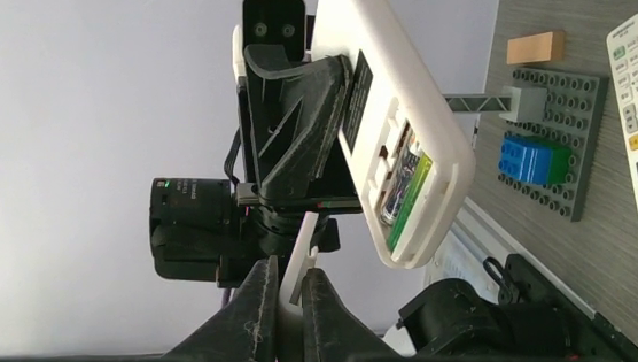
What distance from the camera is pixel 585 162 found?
1.438ft

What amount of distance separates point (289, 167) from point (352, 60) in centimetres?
5.8

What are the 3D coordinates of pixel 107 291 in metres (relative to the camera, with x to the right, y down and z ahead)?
(-0.320, 0.166, 0.727)

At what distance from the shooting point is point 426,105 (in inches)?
5.75

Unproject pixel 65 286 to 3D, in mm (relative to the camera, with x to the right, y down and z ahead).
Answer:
(-377, 157, 713)

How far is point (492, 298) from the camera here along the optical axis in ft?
1.97

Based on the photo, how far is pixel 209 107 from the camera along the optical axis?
652mm

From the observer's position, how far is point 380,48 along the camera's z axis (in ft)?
0.55

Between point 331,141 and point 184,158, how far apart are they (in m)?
0.50

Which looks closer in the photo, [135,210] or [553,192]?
[553,192]

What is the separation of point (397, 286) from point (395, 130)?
69.4 centimetres

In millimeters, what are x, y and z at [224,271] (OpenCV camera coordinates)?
(-66, 63, 339)

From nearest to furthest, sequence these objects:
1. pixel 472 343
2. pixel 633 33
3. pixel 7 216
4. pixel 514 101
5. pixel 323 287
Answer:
pixel 323 287
pixel 633 33
pixel 472 343
pixel 514 101
pixel 7 216

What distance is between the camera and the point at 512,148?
1.561 ft

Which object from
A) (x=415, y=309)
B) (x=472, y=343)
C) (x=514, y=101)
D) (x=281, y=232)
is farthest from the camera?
(x=514, y=101)

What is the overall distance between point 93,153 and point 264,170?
1.589 feet

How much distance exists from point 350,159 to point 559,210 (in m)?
0.34

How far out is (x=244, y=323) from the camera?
92 mm

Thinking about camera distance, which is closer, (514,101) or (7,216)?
(514,101)

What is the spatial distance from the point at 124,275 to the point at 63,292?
0.10 meters

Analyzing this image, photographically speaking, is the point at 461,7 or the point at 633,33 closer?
the point at 633,33

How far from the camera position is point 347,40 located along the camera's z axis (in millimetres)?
195

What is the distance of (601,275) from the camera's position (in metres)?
0.43
